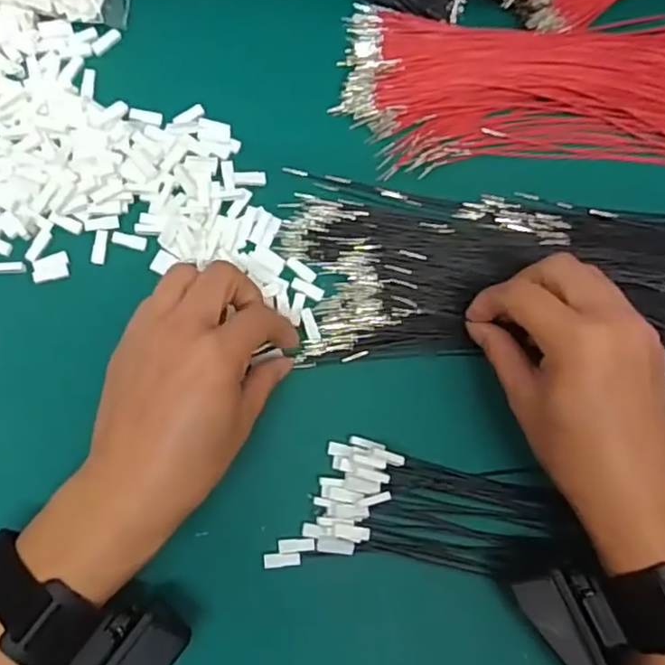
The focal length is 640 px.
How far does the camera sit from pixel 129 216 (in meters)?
0.371

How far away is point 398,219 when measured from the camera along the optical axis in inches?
15.15

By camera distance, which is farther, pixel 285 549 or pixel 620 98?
pixel 620 98

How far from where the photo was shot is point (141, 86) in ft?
1.294

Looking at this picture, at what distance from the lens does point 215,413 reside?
283 mm

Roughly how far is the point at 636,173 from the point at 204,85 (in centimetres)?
27.7

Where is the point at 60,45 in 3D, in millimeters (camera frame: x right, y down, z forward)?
(-169, -174, 389)

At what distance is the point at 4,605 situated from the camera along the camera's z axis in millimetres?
258

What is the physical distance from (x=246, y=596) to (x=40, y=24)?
14.25 inches

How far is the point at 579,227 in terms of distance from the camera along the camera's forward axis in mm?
403

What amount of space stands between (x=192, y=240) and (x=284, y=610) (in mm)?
218

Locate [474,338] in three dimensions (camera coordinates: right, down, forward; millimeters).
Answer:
(76, 5, 361)

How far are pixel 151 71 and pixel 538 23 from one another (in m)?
0.245

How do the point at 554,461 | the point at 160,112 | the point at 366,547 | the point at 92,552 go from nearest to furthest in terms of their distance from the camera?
the point at 92,552
the point at 554,461
the point at 366,547
the point at 160,112

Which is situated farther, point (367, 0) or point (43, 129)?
point (367, 0)

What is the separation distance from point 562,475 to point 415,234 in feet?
0.515

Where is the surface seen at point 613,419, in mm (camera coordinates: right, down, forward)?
(123, 40, 296)

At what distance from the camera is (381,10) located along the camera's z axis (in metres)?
0.427

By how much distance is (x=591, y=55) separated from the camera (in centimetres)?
41.8

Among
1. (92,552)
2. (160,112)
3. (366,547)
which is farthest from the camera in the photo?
(160,112)

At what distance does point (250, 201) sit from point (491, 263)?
14.6 cm

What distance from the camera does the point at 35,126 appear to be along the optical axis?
369 millimetres

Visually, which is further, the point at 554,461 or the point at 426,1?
the point at 426,1
